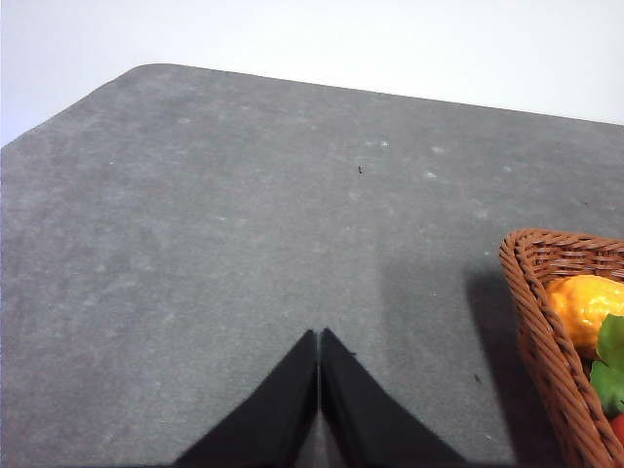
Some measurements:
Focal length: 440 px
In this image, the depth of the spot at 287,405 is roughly 85 mm.
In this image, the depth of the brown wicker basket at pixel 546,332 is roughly 212 mm.
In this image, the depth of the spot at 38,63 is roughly 727 mm.
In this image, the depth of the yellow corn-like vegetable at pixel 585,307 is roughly 244 mm.
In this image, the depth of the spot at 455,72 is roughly 703 mm.
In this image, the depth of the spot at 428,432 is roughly 77 mm.
